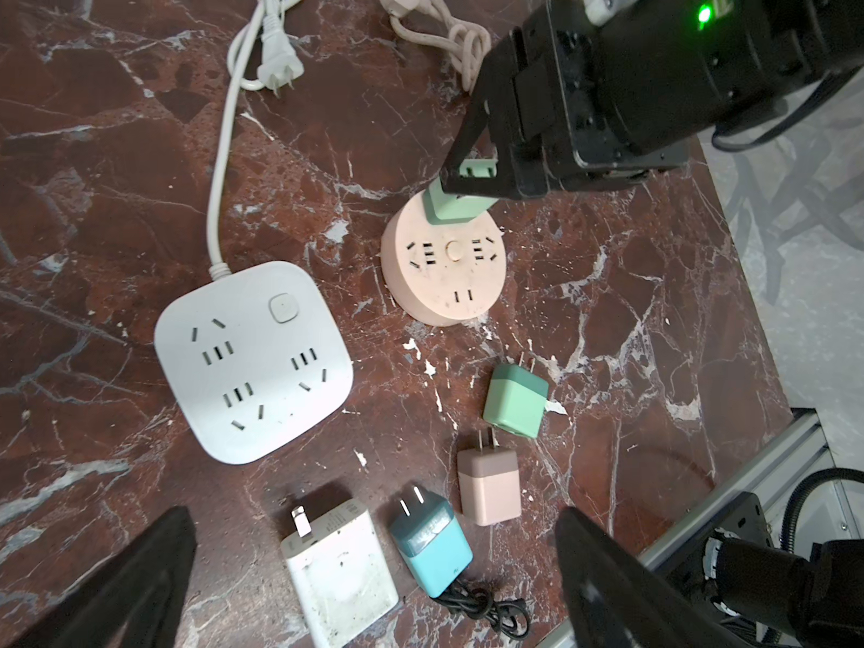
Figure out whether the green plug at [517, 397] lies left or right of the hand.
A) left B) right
B)
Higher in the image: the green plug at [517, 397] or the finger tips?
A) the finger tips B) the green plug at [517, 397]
B)
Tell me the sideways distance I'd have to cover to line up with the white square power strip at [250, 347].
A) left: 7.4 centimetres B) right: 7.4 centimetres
A)
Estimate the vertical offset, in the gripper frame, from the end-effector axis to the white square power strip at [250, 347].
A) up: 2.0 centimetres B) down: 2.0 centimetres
B)
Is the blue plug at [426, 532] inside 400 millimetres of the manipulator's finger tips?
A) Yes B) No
A)
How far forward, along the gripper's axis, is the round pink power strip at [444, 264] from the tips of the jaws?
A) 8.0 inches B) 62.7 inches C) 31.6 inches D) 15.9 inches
A)
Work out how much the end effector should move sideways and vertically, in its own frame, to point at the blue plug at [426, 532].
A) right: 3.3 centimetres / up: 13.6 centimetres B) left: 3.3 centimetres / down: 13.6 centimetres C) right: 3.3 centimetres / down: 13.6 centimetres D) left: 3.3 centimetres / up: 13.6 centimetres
C)
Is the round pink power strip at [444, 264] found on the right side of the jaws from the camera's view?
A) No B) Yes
B)
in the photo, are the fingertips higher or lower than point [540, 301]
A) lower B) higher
A)
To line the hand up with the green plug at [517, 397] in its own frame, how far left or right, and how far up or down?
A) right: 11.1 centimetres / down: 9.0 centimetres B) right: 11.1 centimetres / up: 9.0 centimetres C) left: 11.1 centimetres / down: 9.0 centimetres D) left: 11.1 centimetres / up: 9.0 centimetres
A)
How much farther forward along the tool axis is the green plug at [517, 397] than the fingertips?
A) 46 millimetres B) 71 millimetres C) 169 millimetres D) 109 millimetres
C)
